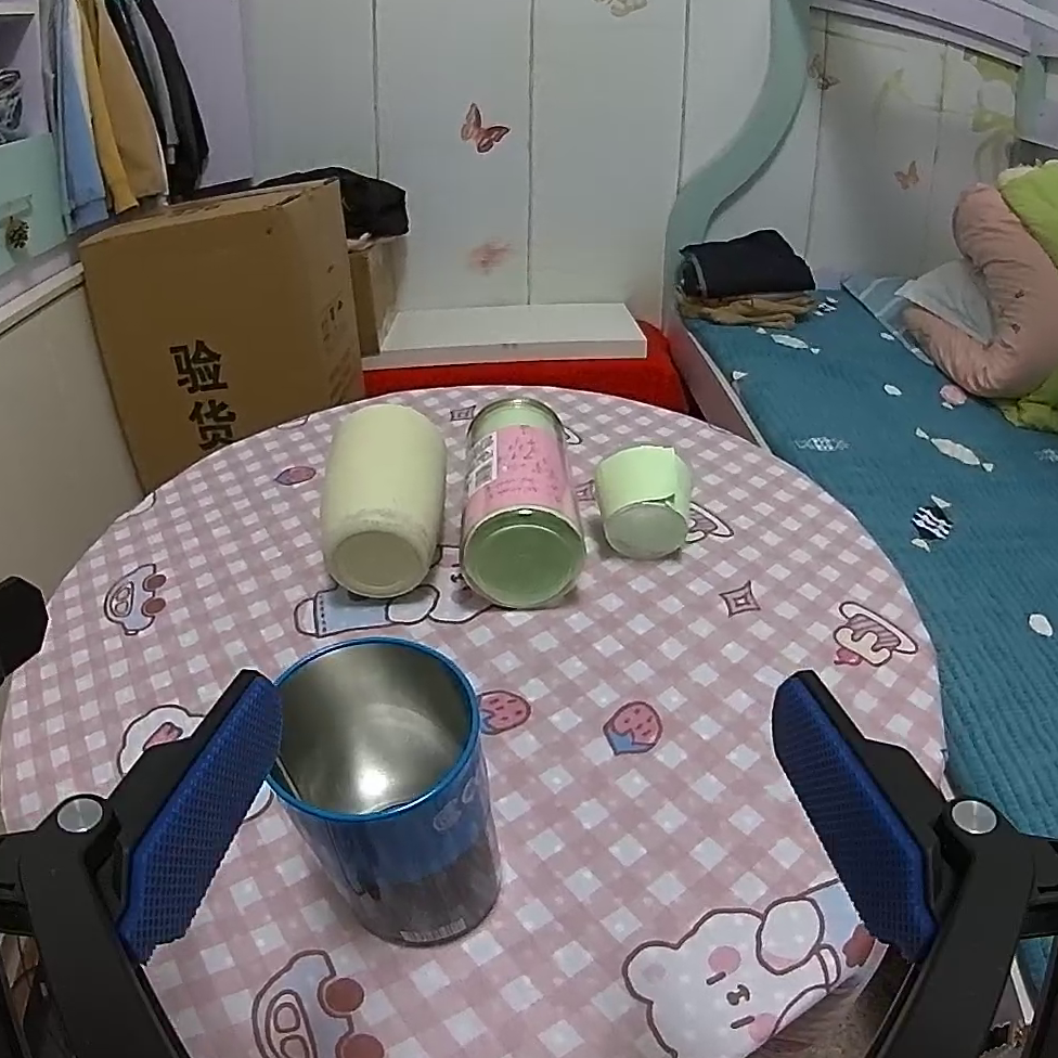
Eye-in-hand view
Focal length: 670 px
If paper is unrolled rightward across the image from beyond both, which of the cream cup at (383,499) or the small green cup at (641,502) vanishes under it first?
The cream cup
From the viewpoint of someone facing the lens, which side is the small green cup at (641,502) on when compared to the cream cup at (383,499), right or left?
Left
